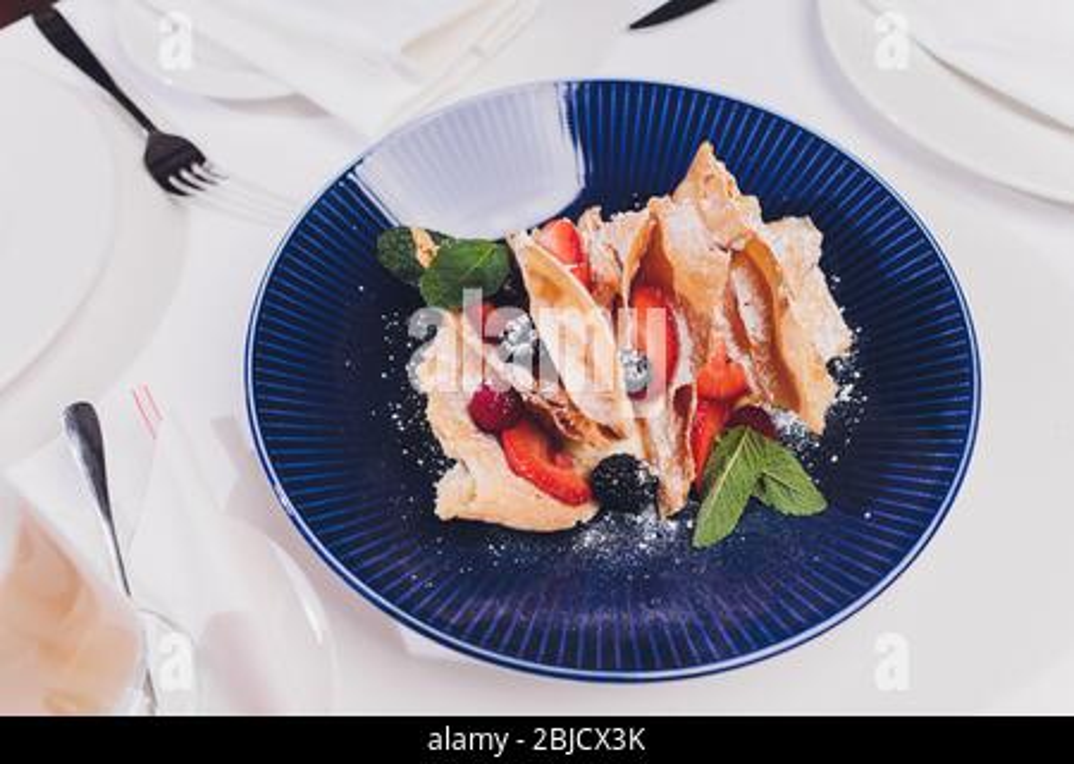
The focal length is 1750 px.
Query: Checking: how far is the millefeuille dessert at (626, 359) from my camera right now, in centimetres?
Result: Approximately 63.8 centimetres.
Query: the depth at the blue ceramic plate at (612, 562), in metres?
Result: Somewhere near 0.615 metres.
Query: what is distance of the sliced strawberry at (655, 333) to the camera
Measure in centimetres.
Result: I'd estimate 65.2 centimetres.
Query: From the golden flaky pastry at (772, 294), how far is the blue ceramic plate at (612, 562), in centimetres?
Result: Roughly 12.0 centimetres in a straight line.
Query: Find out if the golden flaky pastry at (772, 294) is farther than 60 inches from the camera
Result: nope
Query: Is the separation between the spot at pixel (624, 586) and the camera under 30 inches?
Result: yep
